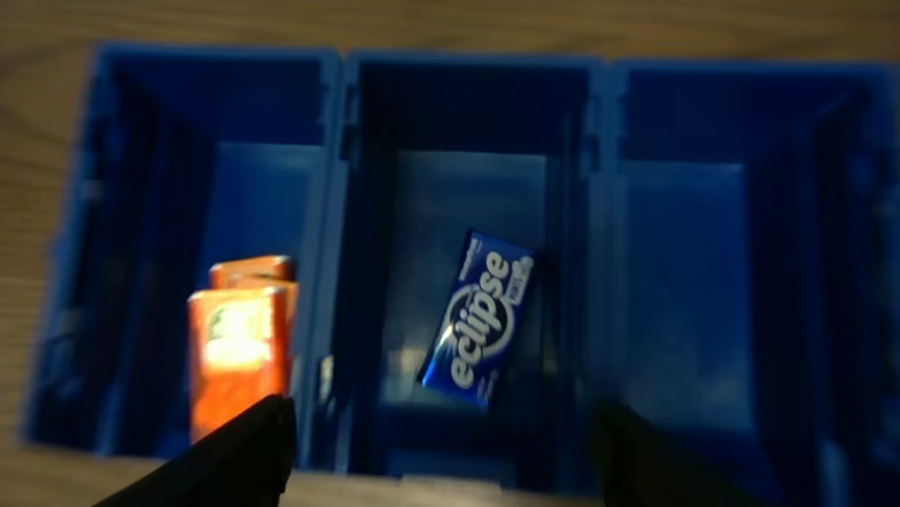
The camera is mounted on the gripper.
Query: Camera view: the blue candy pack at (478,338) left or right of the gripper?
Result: right
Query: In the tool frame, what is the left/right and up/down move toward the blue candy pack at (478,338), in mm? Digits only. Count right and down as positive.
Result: [12, 57]
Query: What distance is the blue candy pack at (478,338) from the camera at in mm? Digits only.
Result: 209
